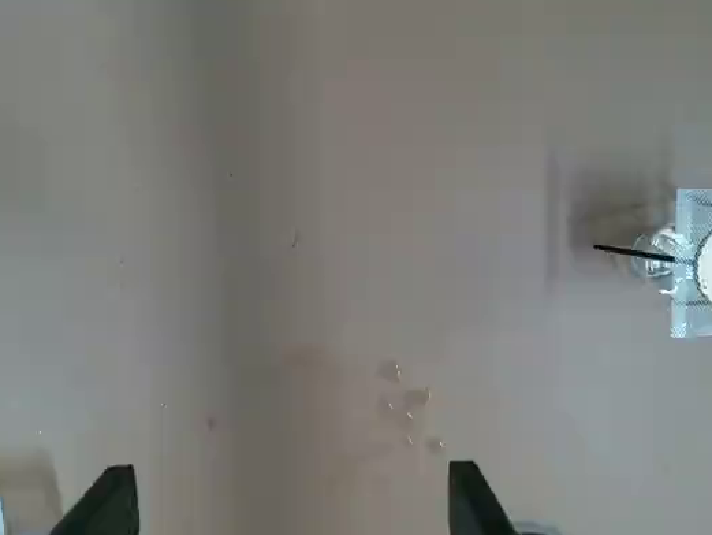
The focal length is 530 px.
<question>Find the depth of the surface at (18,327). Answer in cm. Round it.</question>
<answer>58 centimeters</answer>
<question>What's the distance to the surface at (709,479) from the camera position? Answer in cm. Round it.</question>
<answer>62 centimeters</answer>
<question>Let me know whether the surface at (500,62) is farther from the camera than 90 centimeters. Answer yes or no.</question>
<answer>No</answer>
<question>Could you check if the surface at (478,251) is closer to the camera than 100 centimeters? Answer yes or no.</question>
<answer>Yes</answer>
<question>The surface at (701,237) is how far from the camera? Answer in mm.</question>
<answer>458 millimeters</answer>
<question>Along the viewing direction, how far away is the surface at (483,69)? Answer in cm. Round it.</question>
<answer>56 centimeters</answer>
